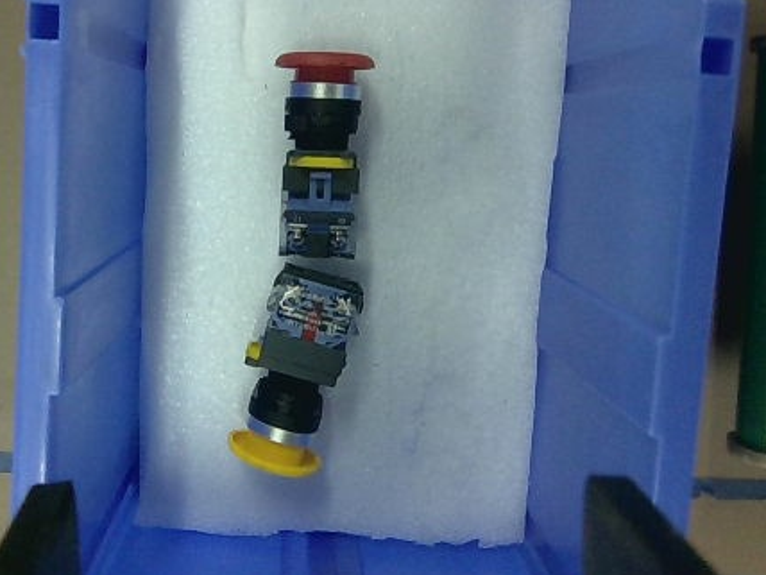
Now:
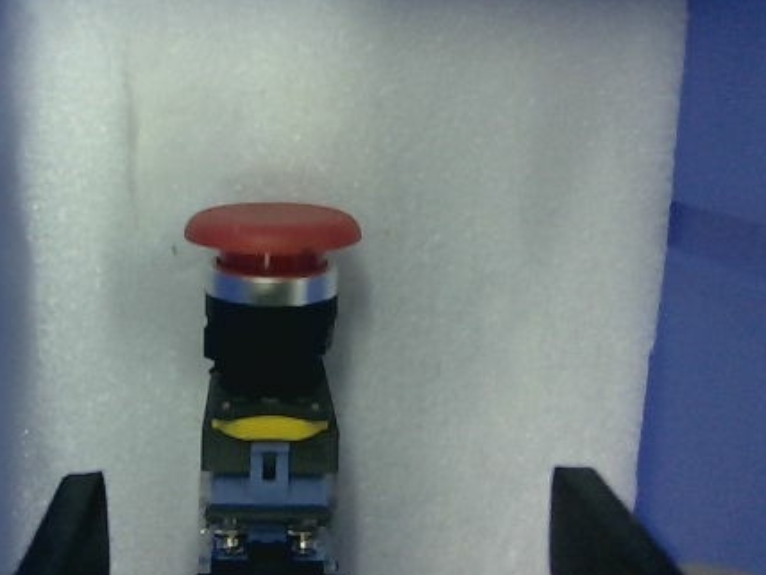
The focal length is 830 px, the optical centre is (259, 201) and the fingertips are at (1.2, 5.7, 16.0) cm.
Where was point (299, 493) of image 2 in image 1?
[337, 205]
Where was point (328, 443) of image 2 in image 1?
[353, 177]
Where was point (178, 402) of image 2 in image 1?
[265, 179]
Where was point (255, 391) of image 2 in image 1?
[312, 148]
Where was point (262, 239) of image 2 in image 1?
[319, 59]
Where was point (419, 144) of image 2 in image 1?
[412, 26]
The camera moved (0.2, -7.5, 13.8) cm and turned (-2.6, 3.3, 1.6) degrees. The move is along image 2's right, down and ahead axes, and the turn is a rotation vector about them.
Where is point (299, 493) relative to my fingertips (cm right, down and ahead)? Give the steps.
Match in image 1: (337, 205)
Lens distortion: small
Corrected for the turn = (337, 205) rotated by (2.6, -3.3, -1.6) degrees = (289, 166)
Parallax in y = 166 - 493 = -327 px
Pixels from centre = 166 - 201 = -35 px
Depth = (focal length * move down - pixels from centre * move ahead) / parallax = (830 * (-7.5) - (-35) * 13.8) / (-327) = (-6225 - (-483)) / (-327) = -5742 / (-327) = 17.6 cm
Right of the camera = (x - centre x) * depth / focal length = (299 - 259) * 17.6 / 830 = 0.8 cm
Down from the camera = (y - centre y) * depth / focal length = (493 - 201) * 17.6 / 830 = 6.2 cm
Offset = (right, down, depth) - fingertips = (0.8, 6.2, 17.6) - (1.2, 5.7, 16.0) = (-0.4, 0.5, 1.6) cm
Between the fingers? no
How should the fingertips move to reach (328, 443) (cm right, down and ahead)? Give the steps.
Match in image 1: (353, 177)
Lens distortion: small
Corrected for the turn = (353, 177) rotated by (2.6, -3.3, -1.6) degrees = (304, 137)
Parallax in y = 137 - 443 = -306 px
Pixels from centre = 137 - 201 = -64 px
Depth = (focal length * move down - pixels from centre * move ahead) / parallax = (830 * (-7.5) - (-64) * 13.8) / (-306) = (-6225 - (-883.2)) / (-306) = -5341.8 / (-306) = 17.5 cm
Right of the camera = (x - centre x) * depth / focal length = (328 - 259) * 17.5 / 830 = 1.5 cm
Down from the camera = (y - centre y) * depth / focal length = (443 - 201) * 17.5 / 830 = 5.1 cm
Offset = (right, down, depth) - fingertips = (1.5, 5.1, 17.5) - (1.2, 5.7, 16.0) = (0.3, -0.6, 1.5) cm
Between the fingers? no
